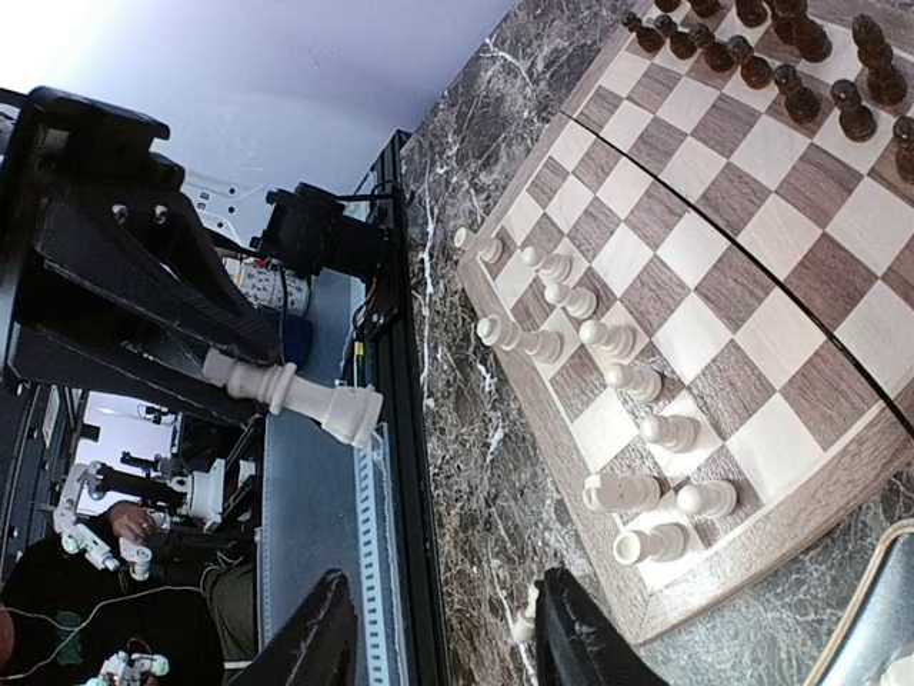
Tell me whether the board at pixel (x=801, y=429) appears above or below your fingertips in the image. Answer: In the image, the board at pixel (x=801, y=429) is above the fingertips.
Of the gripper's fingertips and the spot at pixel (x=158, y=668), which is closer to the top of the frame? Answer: The gripper's fingertips are nearer the top of the frame than the spot at pixel (x=158, y=668).
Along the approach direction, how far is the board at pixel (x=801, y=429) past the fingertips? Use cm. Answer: Around 5.3 centimeters forward.
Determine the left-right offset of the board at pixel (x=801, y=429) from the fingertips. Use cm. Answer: Probably 12.8 centimeters right.
